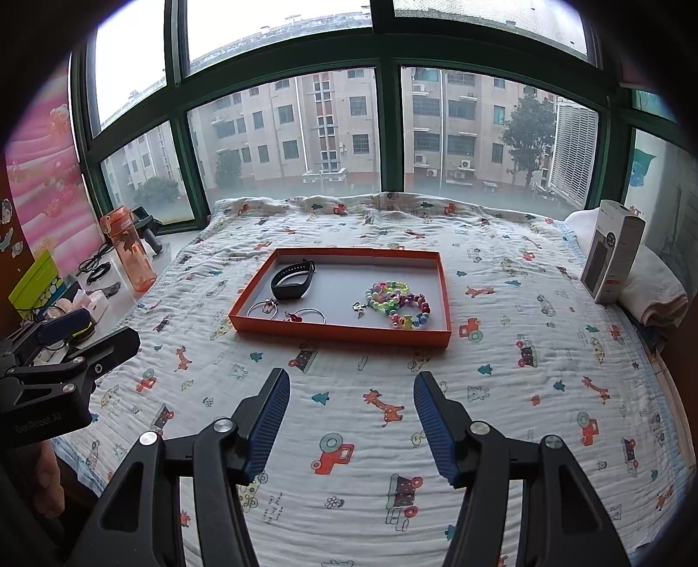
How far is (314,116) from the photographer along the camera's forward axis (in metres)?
0.553

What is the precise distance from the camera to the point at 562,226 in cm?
50.9

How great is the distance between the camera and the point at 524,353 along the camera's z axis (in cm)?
29.4

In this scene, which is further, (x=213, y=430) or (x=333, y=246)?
(x=333, y=246)

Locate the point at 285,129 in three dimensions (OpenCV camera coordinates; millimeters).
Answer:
(-170, -451, 584)

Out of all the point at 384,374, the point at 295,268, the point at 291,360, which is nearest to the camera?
the point at 384,374

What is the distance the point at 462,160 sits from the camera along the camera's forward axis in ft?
1.843

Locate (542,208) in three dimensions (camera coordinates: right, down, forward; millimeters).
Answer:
(542, -263, 579)

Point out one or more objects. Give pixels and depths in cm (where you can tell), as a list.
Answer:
- orange tray (340, 332): 32.9 cm
- colourful bead bracelet (399, 303)
- black wristband (292, 278)

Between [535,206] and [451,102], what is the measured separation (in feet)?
1.187

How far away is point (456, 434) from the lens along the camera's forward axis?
2.73 inches

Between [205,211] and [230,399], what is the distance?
70.7cm

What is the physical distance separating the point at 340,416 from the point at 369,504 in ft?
0.329

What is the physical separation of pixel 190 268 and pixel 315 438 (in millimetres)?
482

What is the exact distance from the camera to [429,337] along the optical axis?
0.310m

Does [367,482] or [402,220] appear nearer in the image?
[367,482]

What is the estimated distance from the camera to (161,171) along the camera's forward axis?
2.244ft

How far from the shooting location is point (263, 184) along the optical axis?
695 mm
